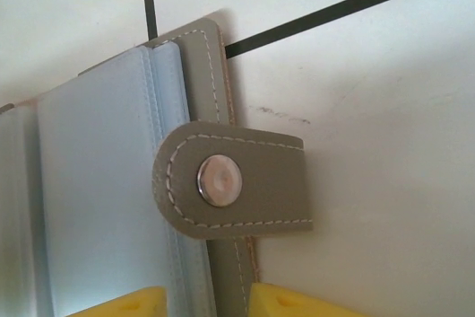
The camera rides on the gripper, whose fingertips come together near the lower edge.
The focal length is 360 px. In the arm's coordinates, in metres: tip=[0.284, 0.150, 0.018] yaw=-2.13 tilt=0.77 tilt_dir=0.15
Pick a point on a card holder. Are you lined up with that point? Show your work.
Card holder: at (96, 188)
Going straight down, the gripper lands at: (213, 303)
Error right in the picture ≈ -0.041 m
Error up in the picture ≈ 0.032 m
Picture right, in the arm's axes = (cos(yaw), sin(yaw)) = (cos(-2.13), sin(-2.13)) = (-0.531, -0.848)
Picture up, in the arm's axes = (-sin(yaw), cos(yaw)) = (0.848, -0.531)
Move = error right × picture right + error up × picture up = -0.041 × (-0.531, -0.848) + 0.032 × (0.848, -0.531) = (0.049, 0.018) m
Goal = tip + move = (0.284, 0.150) + (0.049, 0.018) = (0.333, 0.168) m
Length of the move = √(0.049² + 0.018²) = 0.052 m
Lined up (within 0.02 m)? 0.052 ≥ 0.02, so no
